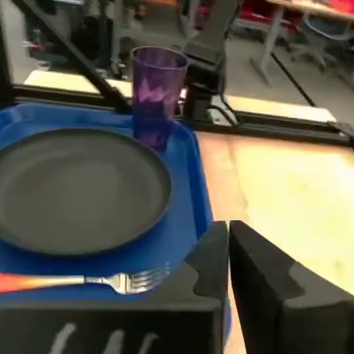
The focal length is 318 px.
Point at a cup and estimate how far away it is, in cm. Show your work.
Location: (156, 83)
Opposite edges: (132, 99), (178, 99)
Span in the image = 178 - 132 = 46 px
Physical span: about 7.2 cm
Depth = focal length * physical span / span in the image = 318 * 7.2 / 46 = 49.8 cm
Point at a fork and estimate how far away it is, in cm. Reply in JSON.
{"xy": [71, 283], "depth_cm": 33.7}
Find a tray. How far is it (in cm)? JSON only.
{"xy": [201, 188], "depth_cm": 47.1}
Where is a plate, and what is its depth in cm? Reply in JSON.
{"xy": [72, 189], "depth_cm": 43.7}
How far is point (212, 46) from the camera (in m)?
0.547
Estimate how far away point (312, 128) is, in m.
0.705
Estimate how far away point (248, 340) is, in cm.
7.9
